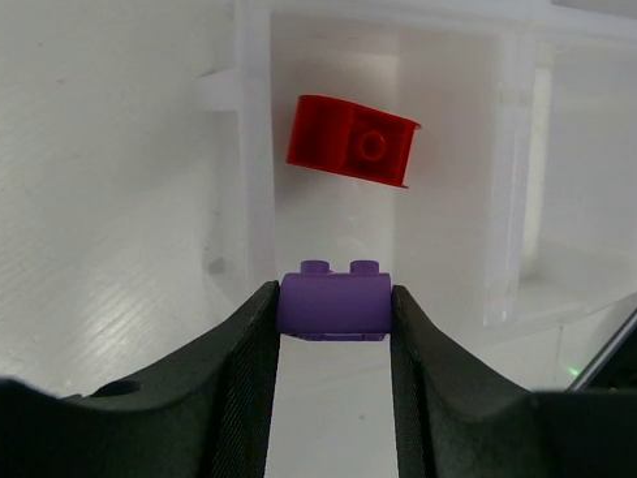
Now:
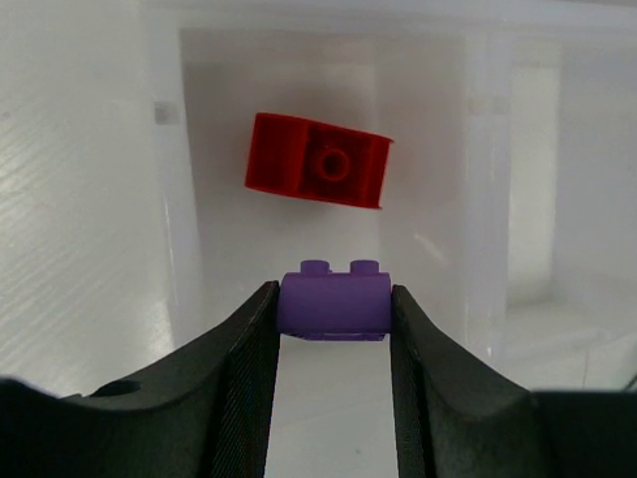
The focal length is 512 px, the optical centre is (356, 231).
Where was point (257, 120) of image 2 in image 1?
[301, 101]
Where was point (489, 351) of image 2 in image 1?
[504, 316]
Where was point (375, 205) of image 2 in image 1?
[401, 184]
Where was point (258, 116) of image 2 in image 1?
[303, 98]
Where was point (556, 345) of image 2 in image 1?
[545, 318]
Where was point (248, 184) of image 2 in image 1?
[289, 160]
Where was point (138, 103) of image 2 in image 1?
[186, 79]
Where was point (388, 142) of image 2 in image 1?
[415, 127]
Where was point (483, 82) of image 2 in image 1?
[513, 77]
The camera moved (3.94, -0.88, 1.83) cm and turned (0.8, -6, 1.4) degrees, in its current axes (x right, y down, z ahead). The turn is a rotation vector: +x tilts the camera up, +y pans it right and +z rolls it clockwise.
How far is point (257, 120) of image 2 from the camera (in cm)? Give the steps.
Same point in image 1: (301, 101)
Lens distortion: small
Without the rotation = (301, 101) rotated by (-0.8, 6, -1.4) degrees = (352, 110)
Disparity in x = 352 - 257 = 95 px
Pixels from centre = 352 - 356 = -4 px
Depth = (focal length * move right - pixels from centre * move ahead) / disparity = (512 * 3.94 - (-4) * 1.83) / 95 = (2017.28 - (-7.32)) / 95 = 2024.6 / 95 = 21.3 cm
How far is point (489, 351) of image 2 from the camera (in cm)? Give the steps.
Same point in image 1: (504, 316)
Lens distortion: small
Without the rotation = (504, 316) rotated by (-0.8, 6, -1.4) degrees = (567, 322)
Disparity in x = 567 - 489 = 78 px
Pixels from centre = 567 - 356 = 211 px
Depth = (focal length * move right - pixels from centre * move ahead) / disparity = (512 * 3.94 - 211 * 1.83) / 78 = (2017.28 - 386.13) / 78 = 1631.15 / 78 = 20.9 cm
